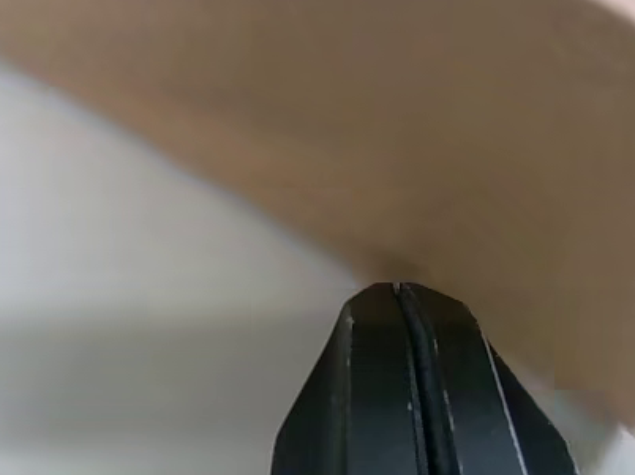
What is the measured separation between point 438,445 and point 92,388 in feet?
0.158

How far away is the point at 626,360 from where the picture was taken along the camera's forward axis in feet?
0.289

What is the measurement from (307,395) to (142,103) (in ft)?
0.185

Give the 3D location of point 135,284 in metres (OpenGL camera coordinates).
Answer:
(-0.027, -0.007, -0.094)

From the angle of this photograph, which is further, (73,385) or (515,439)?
(73,385)

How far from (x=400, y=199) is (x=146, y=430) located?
46 millimetres

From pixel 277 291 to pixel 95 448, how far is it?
34 millimetres

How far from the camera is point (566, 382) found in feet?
0.320

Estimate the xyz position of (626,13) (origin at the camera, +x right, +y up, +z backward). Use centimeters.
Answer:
(2.8, 2.0, -5.6)

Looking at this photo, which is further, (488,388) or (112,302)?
(112,302)

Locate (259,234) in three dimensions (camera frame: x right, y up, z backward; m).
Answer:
(-0.009, 0.000, -0.102)

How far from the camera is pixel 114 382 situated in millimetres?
85

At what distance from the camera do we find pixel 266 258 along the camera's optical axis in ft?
0.328

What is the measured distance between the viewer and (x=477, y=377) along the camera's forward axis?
6.7 cm

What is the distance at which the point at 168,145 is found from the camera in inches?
4.16

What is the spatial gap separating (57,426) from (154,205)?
0.037 m

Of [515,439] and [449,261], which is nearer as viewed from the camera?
[515,439]

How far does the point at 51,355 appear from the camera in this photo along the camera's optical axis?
0.086 metres

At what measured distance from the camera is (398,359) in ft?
0.231

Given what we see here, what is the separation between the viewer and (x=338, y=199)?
94mm
